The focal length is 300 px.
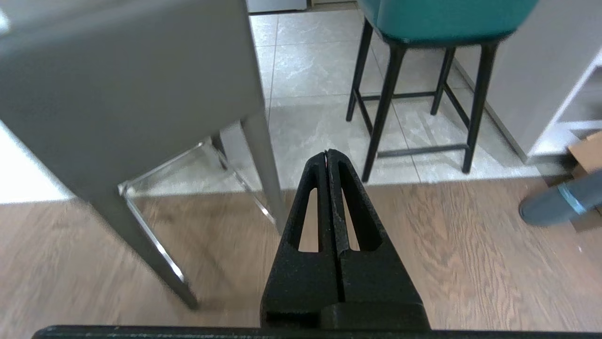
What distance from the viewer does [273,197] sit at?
34.18 inches

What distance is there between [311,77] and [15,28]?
1470mm

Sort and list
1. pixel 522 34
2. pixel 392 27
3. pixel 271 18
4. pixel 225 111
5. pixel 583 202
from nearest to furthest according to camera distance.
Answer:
pixel 225 111
pixel 392 27
pixel 583 202
pixel 522 34
pixel 271 18

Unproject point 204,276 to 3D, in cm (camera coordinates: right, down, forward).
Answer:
(-32.0, 34.3, 98.7)

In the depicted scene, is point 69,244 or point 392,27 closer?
point 392,27

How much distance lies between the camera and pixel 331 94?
1599 millimetres

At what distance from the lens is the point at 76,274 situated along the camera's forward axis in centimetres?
101.3

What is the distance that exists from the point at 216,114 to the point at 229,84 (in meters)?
0.065

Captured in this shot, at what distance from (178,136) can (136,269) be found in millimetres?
687

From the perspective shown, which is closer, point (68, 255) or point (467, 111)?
point (68, 255)

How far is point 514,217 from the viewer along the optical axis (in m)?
1.056

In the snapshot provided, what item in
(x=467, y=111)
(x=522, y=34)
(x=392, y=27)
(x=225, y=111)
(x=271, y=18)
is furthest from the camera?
(x=271, y=18)

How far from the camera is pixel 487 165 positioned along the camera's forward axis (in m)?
1.217

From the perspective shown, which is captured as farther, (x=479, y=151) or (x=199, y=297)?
(x=479, y=151)

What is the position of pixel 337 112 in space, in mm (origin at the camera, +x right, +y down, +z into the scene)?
(171, -284, 1500)

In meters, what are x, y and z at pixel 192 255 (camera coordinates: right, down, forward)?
(-0.378, 0.290, 1.036)

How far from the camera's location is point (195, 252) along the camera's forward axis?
3.423ft

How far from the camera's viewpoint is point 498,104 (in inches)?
49.57

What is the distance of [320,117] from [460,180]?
26.60 inches

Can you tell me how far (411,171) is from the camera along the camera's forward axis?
1223mm

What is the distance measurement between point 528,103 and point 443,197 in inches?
17.37

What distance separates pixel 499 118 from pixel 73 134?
141.9cm

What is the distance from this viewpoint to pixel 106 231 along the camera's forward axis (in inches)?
43.83
